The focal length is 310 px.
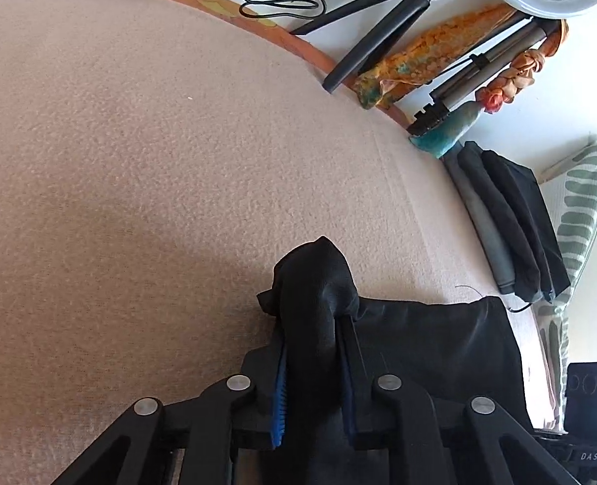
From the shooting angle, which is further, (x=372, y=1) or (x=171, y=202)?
(x=372, y=1)

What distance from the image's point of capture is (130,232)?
9.9 centimetres

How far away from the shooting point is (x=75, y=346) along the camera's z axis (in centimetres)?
7.1

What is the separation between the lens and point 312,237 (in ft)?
0.517

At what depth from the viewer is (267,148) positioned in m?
0.163

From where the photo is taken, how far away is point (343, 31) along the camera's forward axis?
0.887ft

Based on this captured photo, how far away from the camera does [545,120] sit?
16.06 inches

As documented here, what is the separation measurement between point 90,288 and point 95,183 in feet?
0.133

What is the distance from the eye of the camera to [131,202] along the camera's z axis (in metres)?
0.103

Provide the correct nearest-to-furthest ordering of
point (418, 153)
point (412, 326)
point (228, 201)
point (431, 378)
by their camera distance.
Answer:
1. point (228, 201)
2. point (431, 378)
3. point (412, 326)
4. point (418, 153)

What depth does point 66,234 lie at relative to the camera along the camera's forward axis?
0.083 metres

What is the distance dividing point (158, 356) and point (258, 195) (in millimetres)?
87

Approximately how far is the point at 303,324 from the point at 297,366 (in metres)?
0.014

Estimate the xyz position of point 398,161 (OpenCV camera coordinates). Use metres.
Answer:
(0.102, -0.083, 0.293)

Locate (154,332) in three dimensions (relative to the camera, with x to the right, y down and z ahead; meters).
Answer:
(-0.048, 0.030, 0.091)

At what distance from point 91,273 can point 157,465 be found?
2.50 inches

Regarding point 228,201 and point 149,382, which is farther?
point 228,201

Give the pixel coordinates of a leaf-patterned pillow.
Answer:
[578, 208]
